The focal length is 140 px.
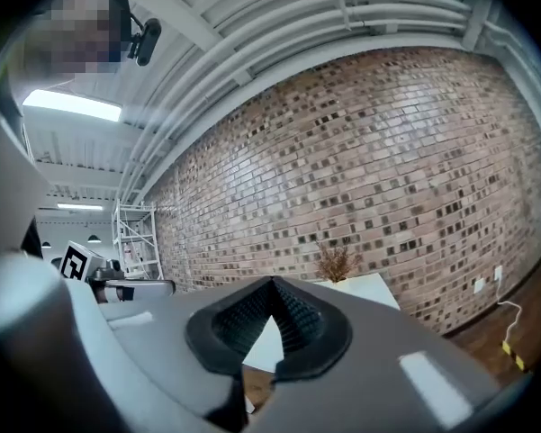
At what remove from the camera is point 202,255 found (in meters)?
1.299

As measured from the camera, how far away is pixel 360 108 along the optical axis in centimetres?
63.7

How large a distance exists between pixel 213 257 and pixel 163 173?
171.6cm

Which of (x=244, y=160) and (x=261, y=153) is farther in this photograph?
(x=244, y=160)

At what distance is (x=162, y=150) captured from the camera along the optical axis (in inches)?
66.99

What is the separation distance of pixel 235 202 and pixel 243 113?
830 mm

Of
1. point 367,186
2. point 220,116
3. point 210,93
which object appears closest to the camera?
point 367,186

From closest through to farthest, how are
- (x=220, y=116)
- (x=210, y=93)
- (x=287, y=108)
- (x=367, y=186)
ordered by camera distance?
(x=367, y=186) < (x=287, y=108) < (x=210, y=93) < (x=220, y=116)

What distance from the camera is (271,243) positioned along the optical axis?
93.7cm

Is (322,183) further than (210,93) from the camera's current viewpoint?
No

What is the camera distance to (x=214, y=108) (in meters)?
1.264

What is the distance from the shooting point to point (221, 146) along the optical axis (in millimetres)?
1174

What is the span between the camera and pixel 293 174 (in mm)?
859

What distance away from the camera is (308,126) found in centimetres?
80.5

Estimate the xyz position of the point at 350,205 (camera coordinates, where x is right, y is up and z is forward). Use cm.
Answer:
(45.5, 5.8, 70.6)

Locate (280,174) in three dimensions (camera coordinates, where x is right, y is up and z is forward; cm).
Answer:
(6.7, 28.9, 90.2)

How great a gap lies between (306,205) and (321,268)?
1.265 feet

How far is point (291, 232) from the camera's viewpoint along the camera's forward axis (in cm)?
87.2

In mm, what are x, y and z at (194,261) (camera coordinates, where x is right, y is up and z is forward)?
(-828, -499, 1365)

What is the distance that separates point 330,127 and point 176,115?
5.430 feet

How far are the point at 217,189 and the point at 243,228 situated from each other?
1.493 feet

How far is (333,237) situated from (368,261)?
0.820 feet

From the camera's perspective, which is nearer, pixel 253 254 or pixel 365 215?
pixel 365 215
